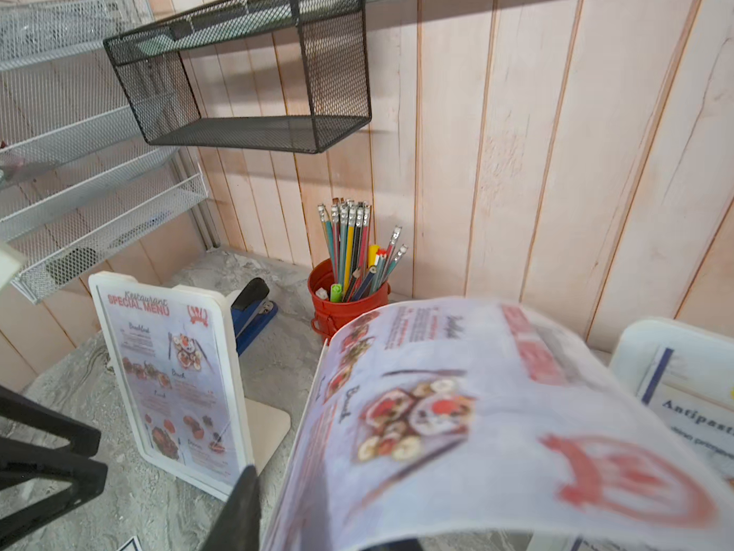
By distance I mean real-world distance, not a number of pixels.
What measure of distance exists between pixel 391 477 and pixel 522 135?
1.348 ft

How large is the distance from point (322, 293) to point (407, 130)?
0.22 metres

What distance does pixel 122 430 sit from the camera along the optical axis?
420mm

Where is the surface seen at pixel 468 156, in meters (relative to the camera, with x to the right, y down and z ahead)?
(0.116, -0.132, 0.450)

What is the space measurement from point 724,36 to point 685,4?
36mm

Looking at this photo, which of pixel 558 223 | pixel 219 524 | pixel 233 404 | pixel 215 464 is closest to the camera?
pixel 219 524

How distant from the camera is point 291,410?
426 mm

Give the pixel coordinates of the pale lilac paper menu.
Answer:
(482, 419)

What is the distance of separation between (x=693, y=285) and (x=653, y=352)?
0.27m

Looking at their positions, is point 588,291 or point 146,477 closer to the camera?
point 146,477

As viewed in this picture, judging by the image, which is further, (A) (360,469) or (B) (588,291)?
(B) (588,291)

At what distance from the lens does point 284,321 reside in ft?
1.80

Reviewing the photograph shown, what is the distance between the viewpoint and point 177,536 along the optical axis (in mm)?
324

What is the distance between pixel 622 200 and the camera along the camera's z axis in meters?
0.40

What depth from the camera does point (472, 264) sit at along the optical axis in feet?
1.70

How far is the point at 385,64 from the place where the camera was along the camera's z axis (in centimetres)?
43.7

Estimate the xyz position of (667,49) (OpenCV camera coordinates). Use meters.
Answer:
(0.240, -0.171, 0.335)

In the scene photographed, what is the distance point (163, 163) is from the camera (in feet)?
1.85
